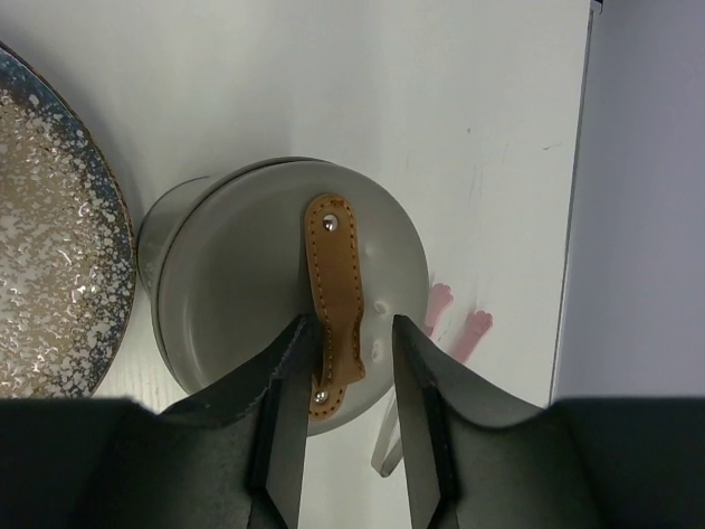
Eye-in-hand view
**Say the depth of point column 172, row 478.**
45 mm

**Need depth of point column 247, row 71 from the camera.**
297 mm

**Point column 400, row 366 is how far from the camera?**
127 mm

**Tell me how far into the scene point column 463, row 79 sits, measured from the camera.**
389 mm

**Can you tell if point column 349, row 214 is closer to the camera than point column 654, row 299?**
Yep

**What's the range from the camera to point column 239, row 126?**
300 mm

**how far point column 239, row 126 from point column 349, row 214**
186 mm

